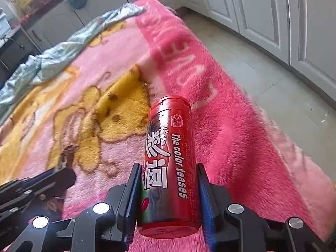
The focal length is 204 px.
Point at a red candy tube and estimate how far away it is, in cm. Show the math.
Location: (168, 163)
Endpoints: (143, 166), (196, 166)
Size in pixels = 196 − 143 = 53 px
Actual size ≈ 2.8 cm
Distance from the camera = focal length × actual size / size in pixels = 204 × 2.8 / 53 = 10.8 cm
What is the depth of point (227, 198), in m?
0.089
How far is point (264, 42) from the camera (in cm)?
90.1
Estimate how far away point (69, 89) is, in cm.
40.1
